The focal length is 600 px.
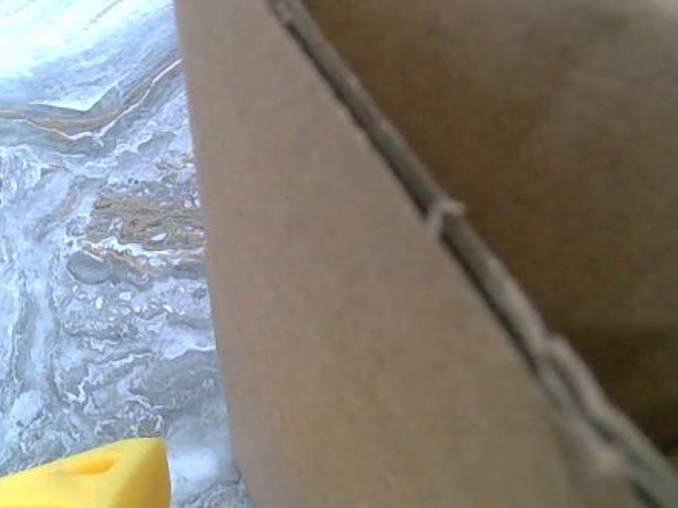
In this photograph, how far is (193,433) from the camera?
0.569 feet

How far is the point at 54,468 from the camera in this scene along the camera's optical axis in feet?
0.249

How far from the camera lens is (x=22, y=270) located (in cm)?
18.9

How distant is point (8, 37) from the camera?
238 mm

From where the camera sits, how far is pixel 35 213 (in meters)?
0.200

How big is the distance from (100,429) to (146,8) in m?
0.183

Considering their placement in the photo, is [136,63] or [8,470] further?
[136,63]

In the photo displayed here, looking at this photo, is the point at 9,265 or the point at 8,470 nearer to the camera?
the point at 8,470

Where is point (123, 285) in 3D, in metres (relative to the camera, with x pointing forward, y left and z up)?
(0.192, 0.071, -0.010)

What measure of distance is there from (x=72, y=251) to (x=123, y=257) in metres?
0.017

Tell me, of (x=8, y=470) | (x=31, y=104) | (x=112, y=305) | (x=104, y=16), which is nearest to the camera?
(x=8, y=470)

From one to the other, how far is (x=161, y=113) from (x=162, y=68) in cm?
2.5

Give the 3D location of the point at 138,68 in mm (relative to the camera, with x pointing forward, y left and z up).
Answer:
(240, 82, 76)

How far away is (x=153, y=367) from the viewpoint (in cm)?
18.1

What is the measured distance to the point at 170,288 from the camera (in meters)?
0.195

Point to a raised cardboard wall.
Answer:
(418, 413)

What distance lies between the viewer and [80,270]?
7.59 inches

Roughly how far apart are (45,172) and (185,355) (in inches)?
3.46
